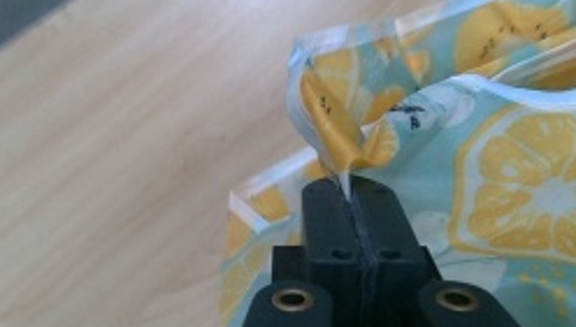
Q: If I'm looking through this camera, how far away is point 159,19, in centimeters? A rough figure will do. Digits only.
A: 37
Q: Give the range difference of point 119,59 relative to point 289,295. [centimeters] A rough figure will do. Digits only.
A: 28
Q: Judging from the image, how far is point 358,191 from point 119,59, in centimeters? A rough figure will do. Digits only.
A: 28
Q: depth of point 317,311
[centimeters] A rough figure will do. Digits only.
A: 7
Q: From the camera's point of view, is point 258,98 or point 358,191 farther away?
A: point 258,98
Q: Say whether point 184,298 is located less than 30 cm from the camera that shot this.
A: Yes.
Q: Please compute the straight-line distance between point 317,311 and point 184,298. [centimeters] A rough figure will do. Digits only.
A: 20
